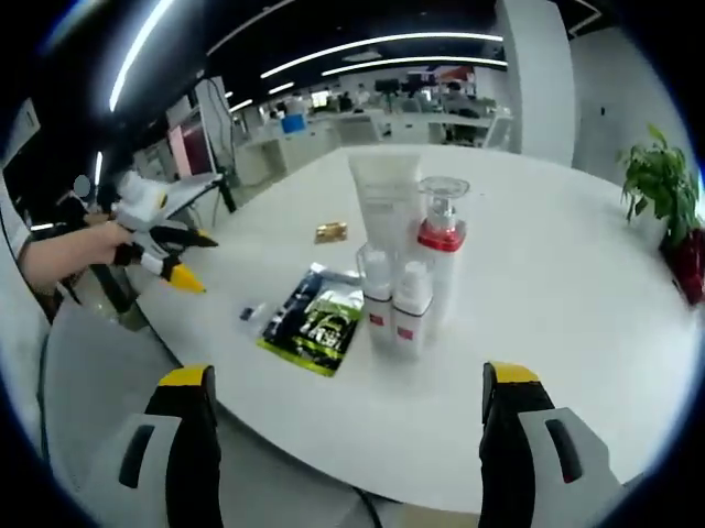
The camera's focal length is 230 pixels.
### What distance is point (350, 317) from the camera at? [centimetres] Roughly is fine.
About 28 cm.

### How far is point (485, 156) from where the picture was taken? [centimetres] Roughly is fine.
76 cm or so.

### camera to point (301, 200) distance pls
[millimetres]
The depth is 631 mm.

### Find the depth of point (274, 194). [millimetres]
731 mm, roughly.

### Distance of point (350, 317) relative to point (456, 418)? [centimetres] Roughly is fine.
My estimate is 17 cm.

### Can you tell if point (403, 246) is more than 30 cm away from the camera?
No

